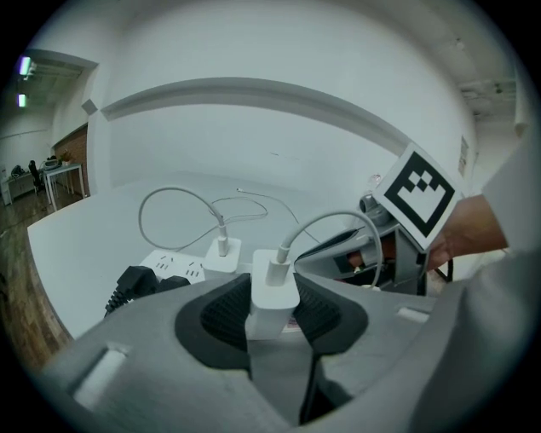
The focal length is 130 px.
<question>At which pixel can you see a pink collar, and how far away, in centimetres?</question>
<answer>not in view</answer>
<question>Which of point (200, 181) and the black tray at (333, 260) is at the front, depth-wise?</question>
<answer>no black tray in view</answer>
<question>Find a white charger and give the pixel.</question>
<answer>(273, 287)</answer>
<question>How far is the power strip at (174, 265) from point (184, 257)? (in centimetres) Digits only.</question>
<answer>1.8</answer>
